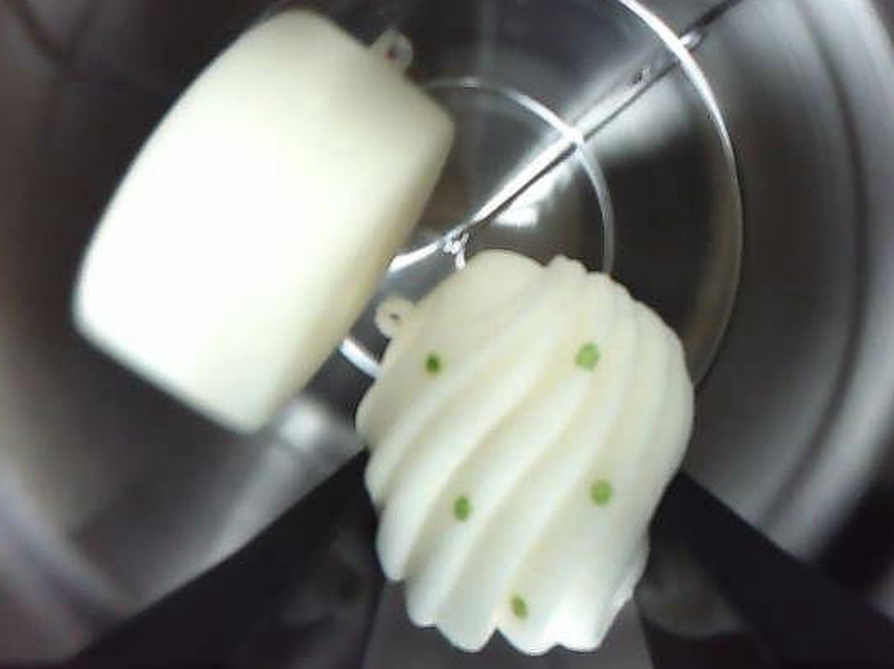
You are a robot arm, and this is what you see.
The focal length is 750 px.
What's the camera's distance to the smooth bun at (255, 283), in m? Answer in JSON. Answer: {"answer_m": 0.103}
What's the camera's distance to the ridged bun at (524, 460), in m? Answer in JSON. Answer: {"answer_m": 0.096}
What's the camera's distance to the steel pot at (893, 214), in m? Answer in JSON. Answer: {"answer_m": 0.120}
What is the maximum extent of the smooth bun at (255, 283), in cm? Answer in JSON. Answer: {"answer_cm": 5.7}
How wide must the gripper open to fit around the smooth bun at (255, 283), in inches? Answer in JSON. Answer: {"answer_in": 1.4}
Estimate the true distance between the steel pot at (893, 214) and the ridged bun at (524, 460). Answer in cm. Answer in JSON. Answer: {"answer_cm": 7.2}
